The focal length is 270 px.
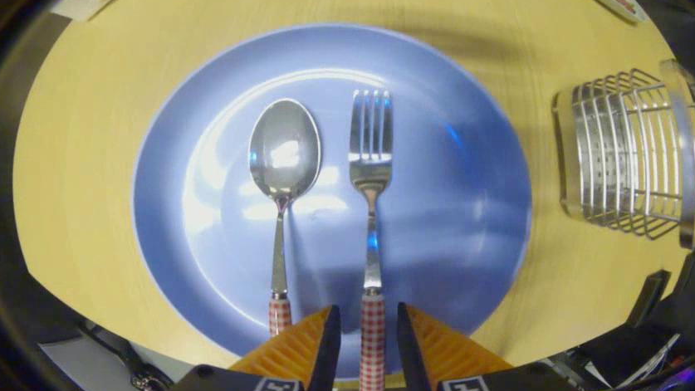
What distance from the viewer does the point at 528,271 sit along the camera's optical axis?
0.470 feet

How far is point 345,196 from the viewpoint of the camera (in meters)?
0.146

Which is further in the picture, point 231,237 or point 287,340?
point 231,237

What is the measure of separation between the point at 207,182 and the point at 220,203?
0.017m

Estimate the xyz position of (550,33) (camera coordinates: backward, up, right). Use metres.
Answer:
(-0.136, 0.159, 0.159)

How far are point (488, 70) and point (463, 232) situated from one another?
122mm

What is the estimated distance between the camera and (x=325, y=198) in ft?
0.482

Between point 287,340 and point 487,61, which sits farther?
point 487,61

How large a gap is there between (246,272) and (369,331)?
0.271 feet

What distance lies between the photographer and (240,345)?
0.415 ft

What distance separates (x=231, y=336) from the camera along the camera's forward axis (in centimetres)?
13.0

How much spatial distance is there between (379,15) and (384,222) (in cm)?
15.8

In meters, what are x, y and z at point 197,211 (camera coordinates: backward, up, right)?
(-0.151, -0.010, -0.094)

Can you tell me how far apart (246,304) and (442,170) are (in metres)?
0.147

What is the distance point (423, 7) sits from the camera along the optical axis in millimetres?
144

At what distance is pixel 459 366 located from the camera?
0.067 metres

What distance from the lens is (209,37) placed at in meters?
0.152

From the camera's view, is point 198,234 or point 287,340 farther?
point 198,234

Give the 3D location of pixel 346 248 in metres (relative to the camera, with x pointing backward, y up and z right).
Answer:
(-0.146, -0.033, -0.001)

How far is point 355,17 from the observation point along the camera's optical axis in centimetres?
14.7

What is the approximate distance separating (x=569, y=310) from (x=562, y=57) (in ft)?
0.758
